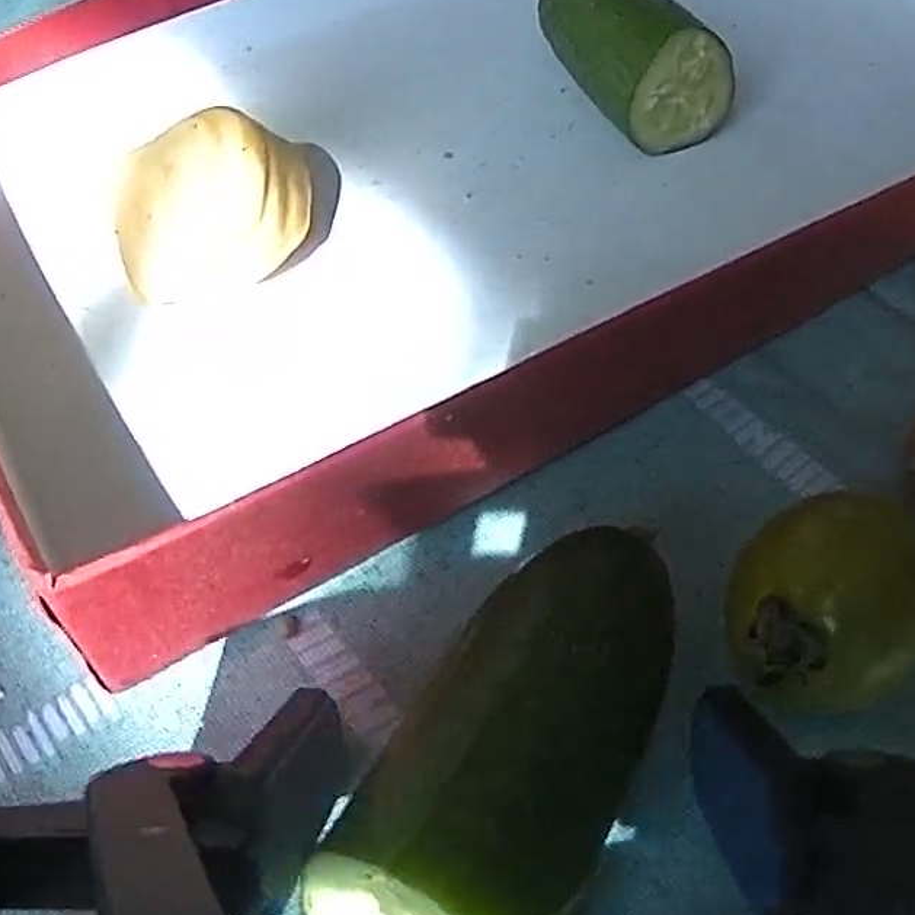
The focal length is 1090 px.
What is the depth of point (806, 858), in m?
0.097
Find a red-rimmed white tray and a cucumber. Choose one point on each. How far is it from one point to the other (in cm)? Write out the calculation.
Red-rimmed white tray: pixel (509, 277), depth ≈ 23.4 cm
Cucumber: pixel (461, 856), depth ≈ 12.4 cm
Difference in the image plane ≈ 8.7 cm
Depth difference = 23.4 - 12.4 = 11.0 cm
Straight-line distance = √(difference in the image plane² + depth difference²) = √(8.7² + 11.0²) = 14.0 cm
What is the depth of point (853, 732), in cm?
16.4
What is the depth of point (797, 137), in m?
0.270
